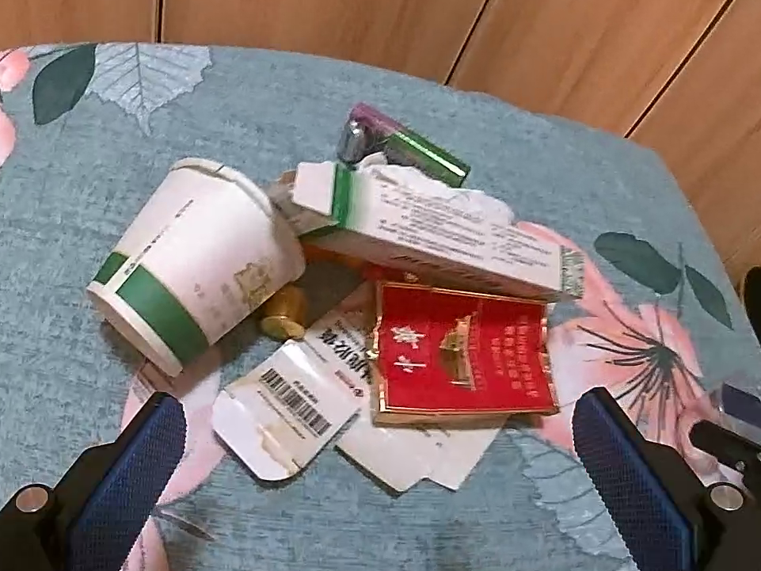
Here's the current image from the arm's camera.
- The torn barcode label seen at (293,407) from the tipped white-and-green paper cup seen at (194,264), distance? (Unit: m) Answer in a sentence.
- The direct distance between the torn barcode label seen at (293,407) and the tipped white-and-green paper cup seen at (194,264) works out to 0.076 m.
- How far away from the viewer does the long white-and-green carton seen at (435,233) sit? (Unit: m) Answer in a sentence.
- The long white-and-green carton seen at (435,233) is at a depth of 0.196 m.
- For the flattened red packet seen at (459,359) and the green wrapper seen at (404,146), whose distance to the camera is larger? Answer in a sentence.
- Looking at the flattened red packet seen at (459,359) and the green wrapper seen at (404,146), the one further back is the green wrapper.
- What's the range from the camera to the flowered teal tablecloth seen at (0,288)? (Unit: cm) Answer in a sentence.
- The flowered teal tablecloth seen at (0,288) has a depth from the camera of 18.3 cm.
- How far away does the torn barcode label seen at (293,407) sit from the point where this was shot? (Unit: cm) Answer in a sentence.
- Looking through the camera, the torn barcode label seen at (293,407) is about 20.1 cm away.
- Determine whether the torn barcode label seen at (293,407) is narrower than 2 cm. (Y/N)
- N.
